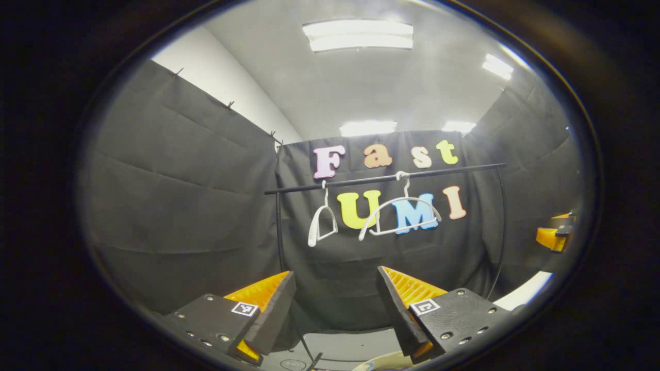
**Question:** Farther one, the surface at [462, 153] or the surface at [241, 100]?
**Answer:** surface at [241, 100]

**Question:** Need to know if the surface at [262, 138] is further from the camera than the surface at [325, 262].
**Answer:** yes

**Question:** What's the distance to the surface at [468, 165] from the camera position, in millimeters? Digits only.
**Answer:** 955

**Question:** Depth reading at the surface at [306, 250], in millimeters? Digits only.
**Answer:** 1141

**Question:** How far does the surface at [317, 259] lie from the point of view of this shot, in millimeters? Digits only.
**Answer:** 1104

